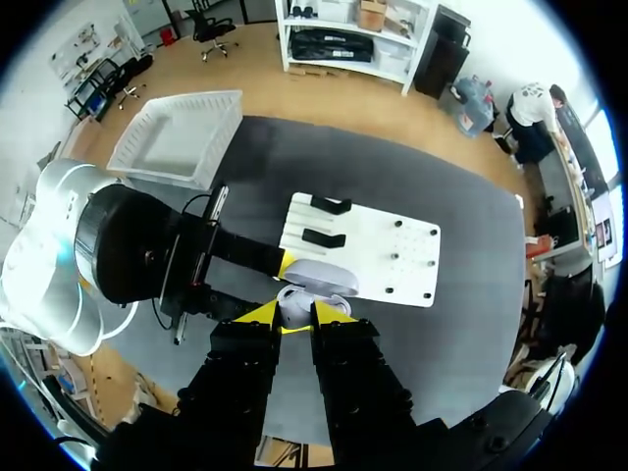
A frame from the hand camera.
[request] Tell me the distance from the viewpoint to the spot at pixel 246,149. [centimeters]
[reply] About 41.8 cm
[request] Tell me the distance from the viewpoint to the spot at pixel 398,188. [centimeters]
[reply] About 38.2 cm
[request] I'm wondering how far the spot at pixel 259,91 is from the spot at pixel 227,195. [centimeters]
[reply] About 156.4 cm
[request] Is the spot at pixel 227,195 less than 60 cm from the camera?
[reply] Yes
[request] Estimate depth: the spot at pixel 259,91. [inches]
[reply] About 58.0 in
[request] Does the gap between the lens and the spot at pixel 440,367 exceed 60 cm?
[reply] No
